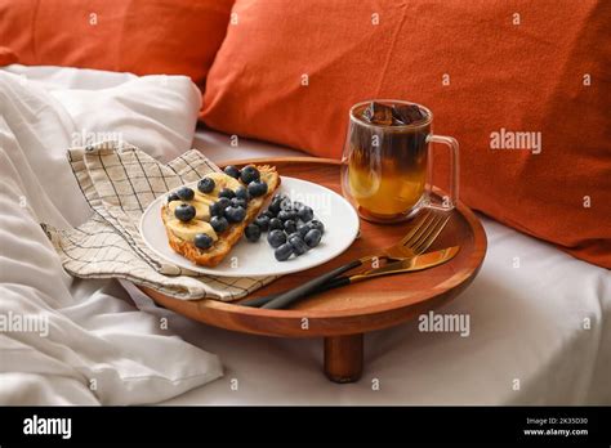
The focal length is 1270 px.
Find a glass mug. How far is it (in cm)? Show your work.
Pixel: (393, 161)
Edges: (382, 99), (405, 219)
Apparent span = sqrt((405 - 382)^2 + (219 - 99)^2) = 122 px
Physical span: about 11.8 cm
Distance from the camera = focal length * physical span / apparent span = 1270 * 11.8 / 122 = 122.8 cm
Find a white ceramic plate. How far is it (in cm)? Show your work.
Pixel: (262, 251)
Edges: (151, 249), (357, 223)
Apparent span = sqrt((357 - 151)^2 + (249 - 223)^2) = 208 px
Physical span: about 19.3 cm
Distance from the camera = focal length * physical span / apparent span = 1270 * 19.3 / 208 = 117.8 cm
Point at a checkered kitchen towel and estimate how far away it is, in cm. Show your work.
Pixel: (121, 214)
Edges: (70, 149), (219, 299)
Apparent span = sqrt((219 - 70)^2 + (299 - 149)^2) = 211 px
Physical span: about 20.3 cm
Distance from the camera = focal length * physical span / apparent span = 1270 * 20.3 / 211 = 122.2 cm
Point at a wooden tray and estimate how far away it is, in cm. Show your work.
Pixel: (352, 299)
Edges: (156, 301), (484, 252)
Apparent span = sqrt((484 - 156)^2 + (301 - 252)^2) = 332 px
Physical span: about 28.6 cm
Distance from the camera = focal length * physical span / apparent span = 1270 * 28.6 / 332 = 109.4 cm
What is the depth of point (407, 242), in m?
1.20
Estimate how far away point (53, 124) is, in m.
1.32
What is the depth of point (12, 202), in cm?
117.2
